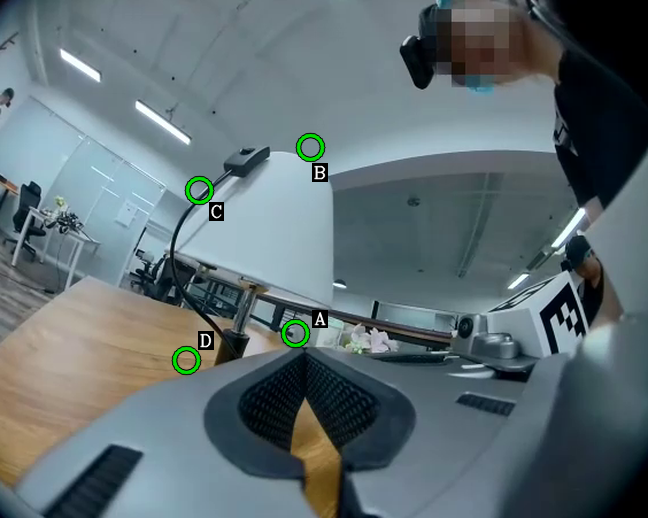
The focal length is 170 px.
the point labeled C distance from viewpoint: 3.79 meters.
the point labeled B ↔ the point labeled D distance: 3.21 meters.
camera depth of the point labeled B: 2.67 meters.
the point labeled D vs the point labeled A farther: The point labeled A.
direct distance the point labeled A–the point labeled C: 4.93 meters.
